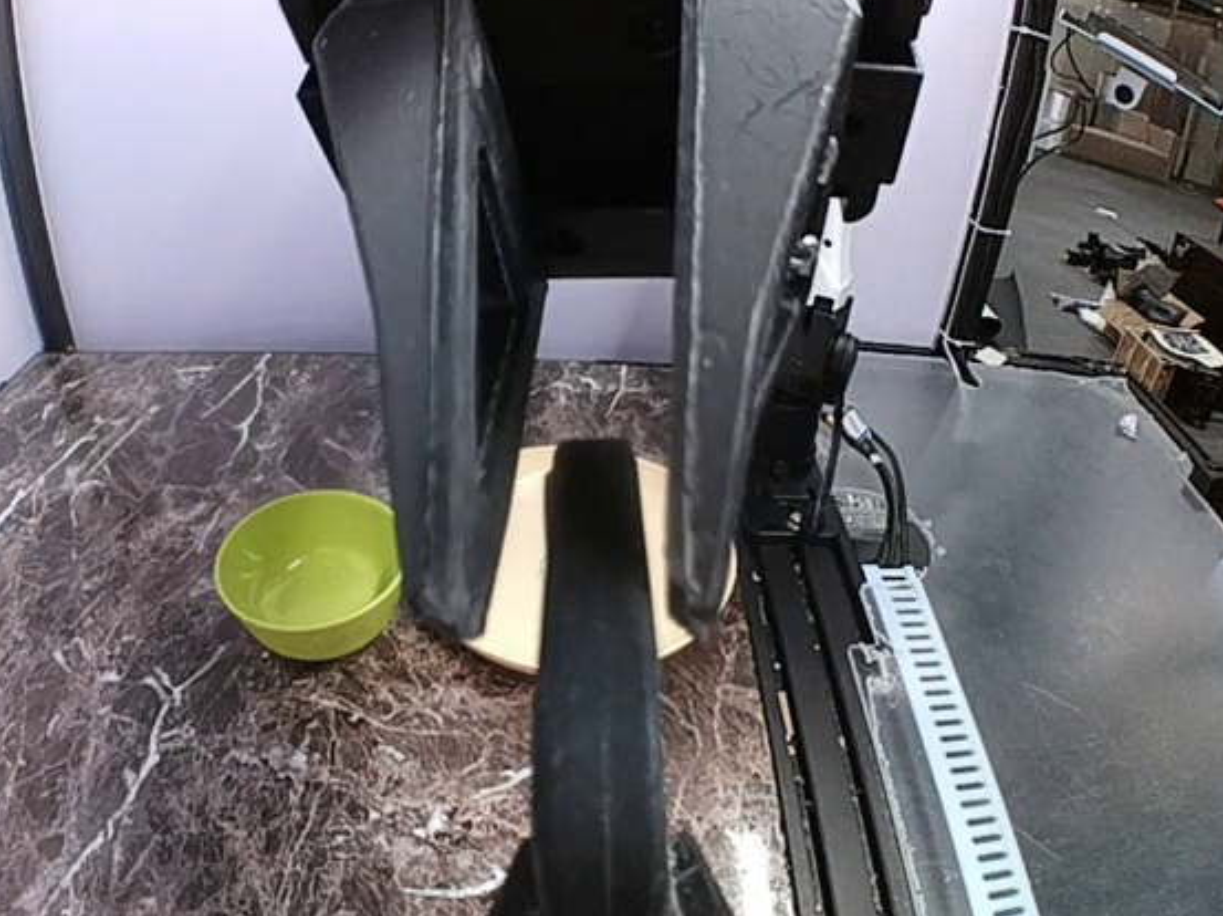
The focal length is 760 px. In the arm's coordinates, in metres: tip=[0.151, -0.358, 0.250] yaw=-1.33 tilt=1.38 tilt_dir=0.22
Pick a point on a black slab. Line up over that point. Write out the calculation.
Black slab: at (600, 773)
Going straight down, the gripper lands at: (610, 866)
Gap right in the image ≈ -0.003 m
Gap up in the image ≈ -0.009 m (measured in the arm's xy plane; from this camera angle, the point appears above the landing spot)
Image right, in the arm's axes = (cos(yaw), sin(yaw)) = (cos(-1.33), sin(-1.33)) = (0.238, -0.971)
Image up, in the arm's axes = (-sin(yaw), cos(yaw)) = (0.971, 0.238)
Move = gap right × image right + gap up × image up = -0.003 × (0.238, -0.971) + (-0.009) × (0.971, 0.238) = (-0.009, 0.001) m
Target = tip + move = (0.151, -0.358) + (-0.009, 0.001) = (0.142, -0.357) m
Distance to move = √((-0.009)² + 0.001²) = 0.009 m
Lined up before moving (within 0.02 m)? 0.009 < 0.02, so yes
